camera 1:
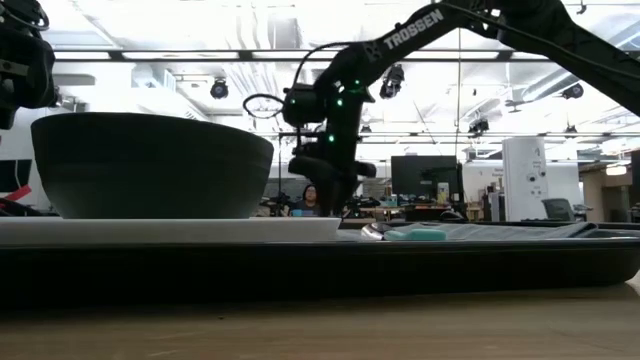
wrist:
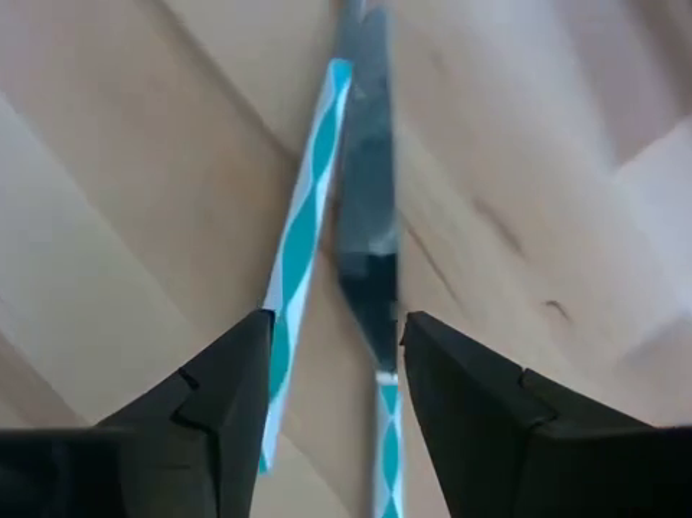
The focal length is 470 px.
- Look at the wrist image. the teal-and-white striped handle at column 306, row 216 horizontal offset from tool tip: 9 millimetres left.
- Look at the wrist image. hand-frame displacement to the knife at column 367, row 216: 9 millimetres right, 17 millimetres up and 40 millimetres forward.
